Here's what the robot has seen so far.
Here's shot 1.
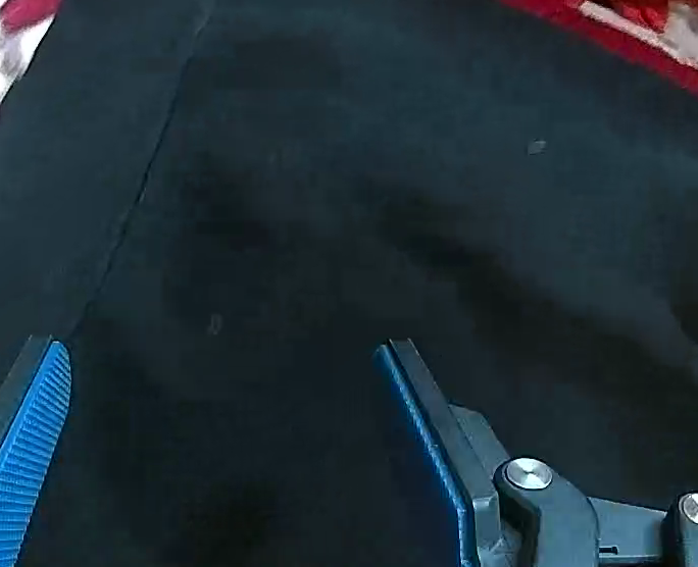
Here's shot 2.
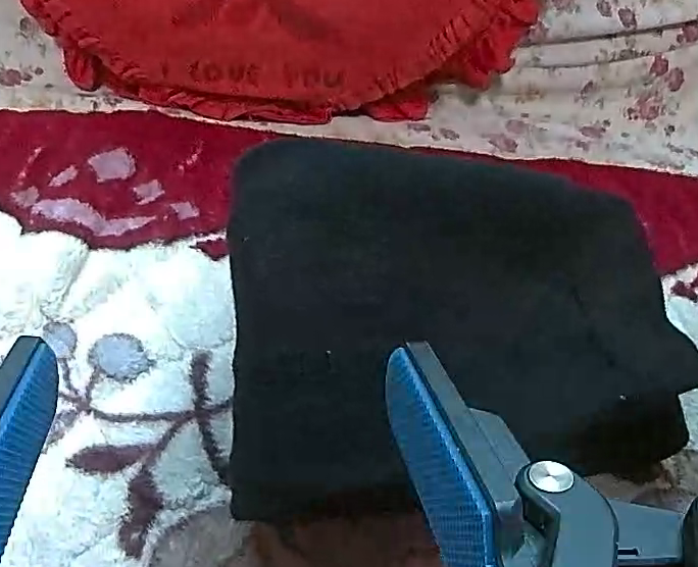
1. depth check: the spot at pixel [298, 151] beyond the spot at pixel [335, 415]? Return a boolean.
True
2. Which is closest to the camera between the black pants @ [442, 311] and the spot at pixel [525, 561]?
spot at pixel [525, 561]
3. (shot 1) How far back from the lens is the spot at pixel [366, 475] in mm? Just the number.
148
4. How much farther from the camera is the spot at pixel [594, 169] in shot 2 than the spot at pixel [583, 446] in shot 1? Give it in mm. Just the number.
254
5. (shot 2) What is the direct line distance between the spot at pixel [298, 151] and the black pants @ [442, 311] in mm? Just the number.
92
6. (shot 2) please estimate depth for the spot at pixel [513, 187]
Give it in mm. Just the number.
282
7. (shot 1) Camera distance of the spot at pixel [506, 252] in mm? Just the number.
174
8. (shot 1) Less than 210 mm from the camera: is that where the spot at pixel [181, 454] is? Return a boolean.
True
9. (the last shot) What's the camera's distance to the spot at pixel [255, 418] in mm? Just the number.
213
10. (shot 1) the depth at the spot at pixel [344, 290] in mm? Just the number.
163
